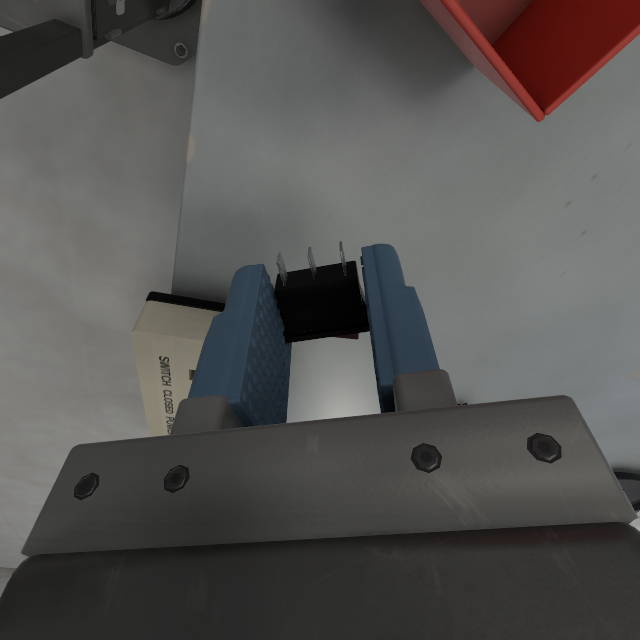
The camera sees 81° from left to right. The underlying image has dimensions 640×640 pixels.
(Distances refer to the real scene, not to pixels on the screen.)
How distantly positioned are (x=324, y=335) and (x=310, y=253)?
0.097 feet

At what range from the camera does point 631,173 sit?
0.197m

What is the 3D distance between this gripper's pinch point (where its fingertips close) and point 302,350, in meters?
0.178

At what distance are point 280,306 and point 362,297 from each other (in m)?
0.027

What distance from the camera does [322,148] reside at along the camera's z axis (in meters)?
0.188

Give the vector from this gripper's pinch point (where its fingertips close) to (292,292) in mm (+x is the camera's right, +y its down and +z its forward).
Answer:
(-10, -1, -12)

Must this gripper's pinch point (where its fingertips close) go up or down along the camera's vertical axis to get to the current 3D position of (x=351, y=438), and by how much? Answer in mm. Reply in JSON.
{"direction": "down", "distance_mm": 28}

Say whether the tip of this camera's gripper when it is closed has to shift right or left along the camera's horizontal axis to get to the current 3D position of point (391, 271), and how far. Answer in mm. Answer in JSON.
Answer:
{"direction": "right", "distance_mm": 19}

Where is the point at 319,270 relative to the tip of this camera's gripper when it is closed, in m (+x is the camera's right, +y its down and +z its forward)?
(-0.001, -0.009, -0.008)

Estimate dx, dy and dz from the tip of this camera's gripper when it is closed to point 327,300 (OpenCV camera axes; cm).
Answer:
(0.1, 0.2, -1.0)

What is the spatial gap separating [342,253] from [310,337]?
0.033 metres

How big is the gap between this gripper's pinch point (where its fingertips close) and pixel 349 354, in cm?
18.3

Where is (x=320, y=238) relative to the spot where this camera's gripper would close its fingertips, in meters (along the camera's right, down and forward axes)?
(-0.001, -0.042, 0.096)

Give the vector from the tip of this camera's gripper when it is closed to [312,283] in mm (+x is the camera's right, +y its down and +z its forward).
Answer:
(-3, -4, -13)

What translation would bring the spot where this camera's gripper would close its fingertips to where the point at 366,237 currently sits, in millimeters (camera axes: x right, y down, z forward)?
(27, -42, 95)

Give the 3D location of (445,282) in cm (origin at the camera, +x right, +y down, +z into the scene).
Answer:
(8.5, -2.5, 25.2)

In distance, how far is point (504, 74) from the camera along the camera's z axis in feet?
0.345

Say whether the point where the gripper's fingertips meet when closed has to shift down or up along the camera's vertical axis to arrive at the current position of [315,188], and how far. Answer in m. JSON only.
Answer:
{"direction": "up", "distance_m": 0.064}

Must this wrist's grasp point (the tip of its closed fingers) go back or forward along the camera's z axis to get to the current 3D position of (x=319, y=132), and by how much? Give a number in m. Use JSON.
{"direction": "forward", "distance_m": 0.052}

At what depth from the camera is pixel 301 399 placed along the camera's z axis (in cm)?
35.9
